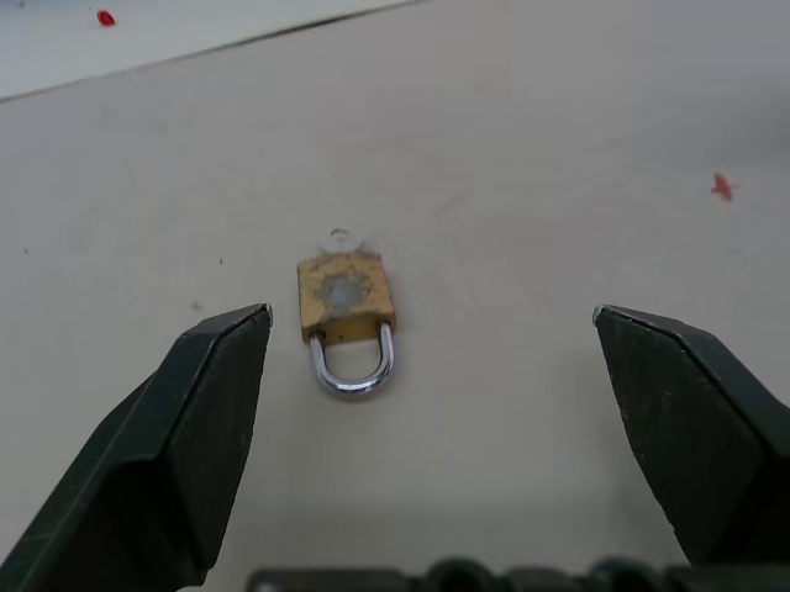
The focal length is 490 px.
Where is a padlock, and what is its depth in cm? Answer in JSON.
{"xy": [347, 307], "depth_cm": 11.7}
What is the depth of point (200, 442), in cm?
6.6
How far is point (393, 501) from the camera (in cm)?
9.2
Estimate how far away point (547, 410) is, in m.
0.103
